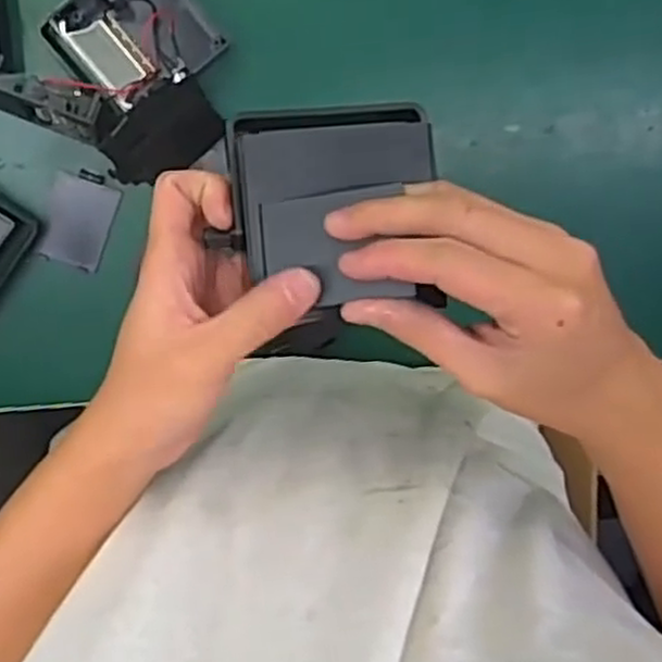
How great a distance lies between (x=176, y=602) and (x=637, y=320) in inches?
16.80

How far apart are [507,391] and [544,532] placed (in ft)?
0.334

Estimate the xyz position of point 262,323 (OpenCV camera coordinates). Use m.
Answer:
(-0.029, -0.005, 0.325)

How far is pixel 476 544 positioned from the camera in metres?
0.354

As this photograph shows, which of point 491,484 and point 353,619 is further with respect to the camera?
point 491,484

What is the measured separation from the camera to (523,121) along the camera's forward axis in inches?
22.60

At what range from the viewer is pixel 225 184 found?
34.6 centimetres

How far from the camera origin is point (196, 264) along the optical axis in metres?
0.348

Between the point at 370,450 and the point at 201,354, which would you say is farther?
the point at 370,450

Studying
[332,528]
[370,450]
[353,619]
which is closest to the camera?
[353,619]

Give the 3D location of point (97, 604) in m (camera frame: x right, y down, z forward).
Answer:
(-0.091, 0.103, 0.316)

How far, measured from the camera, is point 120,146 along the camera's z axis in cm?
50.3

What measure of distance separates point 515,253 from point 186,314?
13.4 centimetres

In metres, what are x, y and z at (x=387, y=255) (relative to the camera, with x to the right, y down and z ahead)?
(0.020, -0.030, 0.305)

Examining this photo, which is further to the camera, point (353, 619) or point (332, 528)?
point (332, 528)

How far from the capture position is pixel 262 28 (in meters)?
0.532

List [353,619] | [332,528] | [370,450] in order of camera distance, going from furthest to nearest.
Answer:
[370,450] > [332,528] > [353,619]

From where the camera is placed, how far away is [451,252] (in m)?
0.301

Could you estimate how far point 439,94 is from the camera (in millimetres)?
562

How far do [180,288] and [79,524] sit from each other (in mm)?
109

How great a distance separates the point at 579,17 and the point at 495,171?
121mm

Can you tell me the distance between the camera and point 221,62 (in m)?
0.531

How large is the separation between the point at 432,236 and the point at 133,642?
18.2 cm
